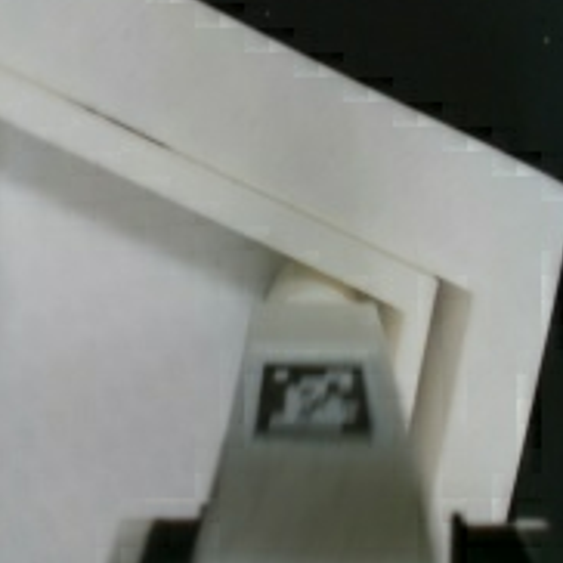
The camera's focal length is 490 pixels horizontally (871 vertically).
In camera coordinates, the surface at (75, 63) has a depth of 11.5 cm.
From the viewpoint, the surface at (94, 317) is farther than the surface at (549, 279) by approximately 3.2 cm.
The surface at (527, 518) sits 15.5 cm from the camera.
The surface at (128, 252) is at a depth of 14.5 cm.
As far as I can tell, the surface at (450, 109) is 14.1 cm from the camera.
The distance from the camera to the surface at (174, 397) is 15.0 cm.
